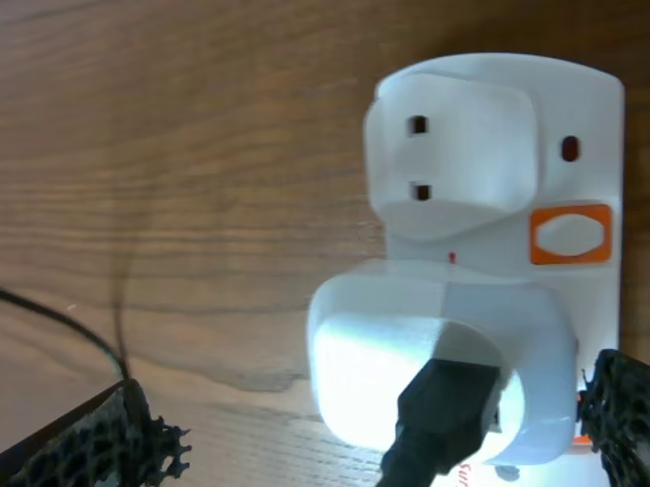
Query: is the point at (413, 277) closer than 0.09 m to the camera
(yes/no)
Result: No.
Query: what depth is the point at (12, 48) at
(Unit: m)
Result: 0.242 m, roughly.
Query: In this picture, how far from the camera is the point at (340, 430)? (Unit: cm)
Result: I'd estimate 12.6 cm.
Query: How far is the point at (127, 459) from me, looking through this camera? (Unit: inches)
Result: 3.7 in or so.
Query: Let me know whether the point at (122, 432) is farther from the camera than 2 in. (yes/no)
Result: Yes.
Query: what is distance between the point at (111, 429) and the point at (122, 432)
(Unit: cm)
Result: About 0.4 cm apart.
